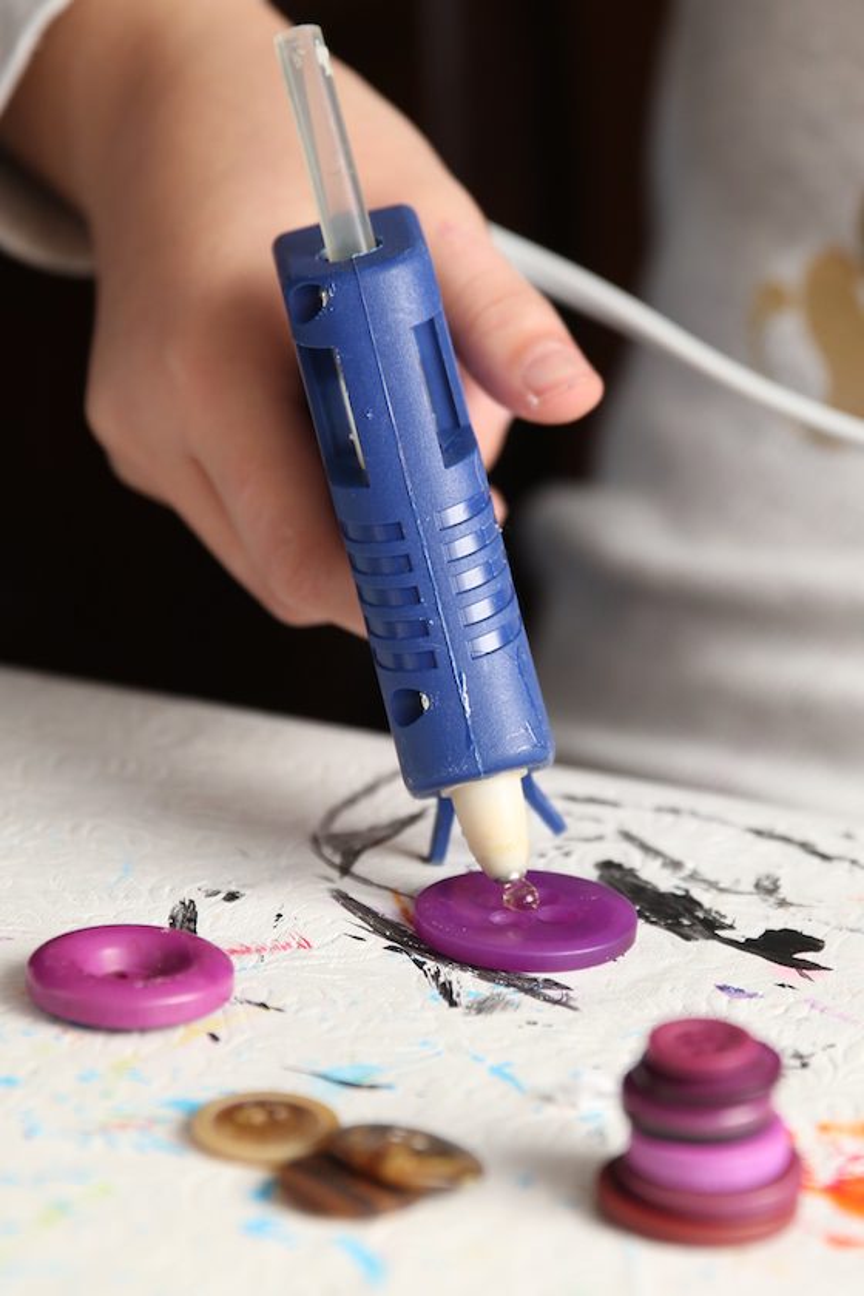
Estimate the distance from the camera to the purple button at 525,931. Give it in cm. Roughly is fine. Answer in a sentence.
Looking through the camera, the purple button at 525,931 is about 43cm away.
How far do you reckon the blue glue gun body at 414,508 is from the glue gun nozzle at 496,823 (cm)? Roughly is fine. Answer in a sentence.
The blue glue gun body at 414,508 and the glue gun nozzle at 496,823 are 6cm apart.
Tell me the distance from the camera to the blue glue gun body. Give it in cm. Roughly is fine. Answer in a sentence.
The z-distance from the camera to the blue glue gun body is 42cm.
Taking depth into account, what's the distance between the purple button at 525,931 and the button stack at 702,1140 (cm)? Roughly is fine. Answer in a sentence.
Measured in 3D, the distance from the purple button at 525,931 to the button stack at 702,1140 is 9cm.
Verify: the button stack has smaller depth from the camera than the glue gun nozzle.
Yes.
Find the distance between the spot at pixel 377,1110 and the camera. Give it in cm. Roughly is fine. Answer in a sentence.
Looking through the camera, the spot at pixel 377,1110 is about 38cm away.
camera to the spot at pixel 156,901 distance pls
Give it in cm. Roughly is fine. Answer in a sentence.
The distance from the camera to the spot at pixel 156,901 comes out to 45cm.
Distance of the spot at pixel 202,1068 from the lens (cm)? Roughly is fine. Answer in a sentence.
The z-distance from the camera to the spot at pixel 202,1068 is 39cm.
